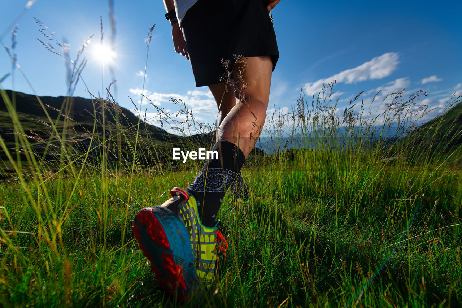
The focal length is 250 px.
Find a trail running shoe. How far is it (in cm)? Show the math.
Location: (178, 243)
Edges: (162, 204), (195, 288)
Size in pixels = sqrt((195 - 162)^2 + (288 - 204)^2) = 90 px
Physical size ≈ 17.1 cm
Distance from the camera = focal length * physical size / size in pixels = 250 * 17.1 / 90 = 47.5 cm
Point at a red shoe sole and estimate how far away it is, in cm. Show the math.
Location: (159, 253)
Edges: (139, 211), (182, 300)
Size in pixels = sqrt((182 - 139)^2 + (300 - 211)^2) = 99 px
Physical size ≈ 18.1 cm
Distance from the camera = focal length * physical size / size in pixels = 250 * 18.1 / 99 = 45.7 cm
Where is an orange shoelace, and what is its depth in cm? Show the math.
Location: (222, 242)
Edges: (217, 229), (226, 259)
Size in pixels = sqrt((226 - 217)^2 + (259 - 229)^2) = 31 px
Physical size ≈ 7.3 cm
Distance from the camera = focal length * physical size / size in pixels = 250 * 7.3 / 31 = 58.9 cm
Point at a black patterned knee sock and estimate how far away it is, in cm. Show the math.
Location: (216, 179)
Edges: (201, 220), (231, 143)
Size in pixels = sqrt((231 - 201)^2 + (220 - 143)^2) = 83 px
Physical size ≈ 18.7 cm
Distance from the camera = focal length * physical size / size in pixels = 250 * 18.7 / 83 = 56.3 cm
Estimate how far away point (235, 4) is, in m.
0.655
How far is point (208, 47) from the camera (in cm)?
73.9
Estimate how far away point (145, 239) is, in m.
0.463
